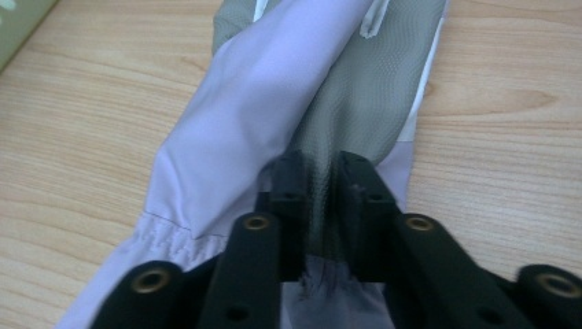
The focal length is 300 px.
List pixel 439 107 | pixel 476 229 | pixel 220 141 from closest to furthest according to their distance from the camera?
1. pixel 220 141
2. pixel 476 229
3. pixel 439 107

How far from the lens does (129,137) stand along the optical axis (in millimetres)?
156

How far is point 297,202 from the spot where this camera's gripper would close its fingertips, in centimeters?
3.8

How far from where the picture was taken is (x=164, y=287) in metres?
0.055

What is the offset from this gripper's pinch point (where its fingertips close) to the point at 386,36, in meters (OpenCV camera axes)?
(0.031, -0.060, 0.012)

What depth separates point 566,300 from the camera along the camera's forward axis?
0.050 meters

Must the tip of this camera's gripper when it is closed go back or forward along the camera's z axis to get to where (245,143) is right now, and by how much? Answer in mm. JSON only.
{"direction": "back", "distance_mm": 22}

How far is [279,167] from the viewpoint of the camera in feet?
0.294

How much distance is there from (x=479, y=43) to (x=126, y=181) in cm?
19.2

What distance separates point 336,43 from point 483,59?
96mm

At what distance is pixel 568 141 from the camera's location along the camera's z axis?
125 mm

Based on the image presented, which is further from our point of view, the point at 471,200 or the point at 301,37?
the point at 471,200

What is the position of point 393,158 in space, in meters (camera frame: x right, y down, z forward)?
(0.037, -0.002, 0.108)

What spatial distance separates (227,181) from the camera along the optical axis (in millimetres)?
90

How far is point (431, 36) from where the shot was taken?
120 mm

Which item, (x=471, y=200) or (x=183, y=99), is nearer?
(x=471, y=200)

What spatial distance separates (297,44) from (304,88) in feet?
0.047

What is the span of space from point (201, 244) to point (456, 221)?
0.097 m

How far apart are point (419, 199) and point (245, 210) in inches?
2.84

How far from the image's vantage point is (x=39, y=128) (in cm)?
16.7

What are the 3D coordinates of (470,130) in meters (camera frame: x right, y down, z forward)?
(0.080, -0.015, 0.133)

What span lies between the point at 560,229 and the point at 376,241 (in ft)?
0.288

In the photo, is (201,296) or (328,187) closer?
(201,296)

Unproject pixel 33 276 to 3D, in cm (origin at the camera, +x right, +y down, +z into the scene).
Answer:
(-11.3, 4.9, 13.0)

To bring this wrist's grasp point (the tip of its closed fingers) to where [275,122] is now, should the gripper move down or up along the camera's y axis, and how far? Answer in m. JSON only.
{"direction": "up", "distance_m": 0.019}

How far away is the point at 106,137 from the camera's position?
0.158 metres

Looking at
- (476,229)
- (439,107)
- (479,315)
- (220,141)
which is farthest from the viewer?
(439,107)
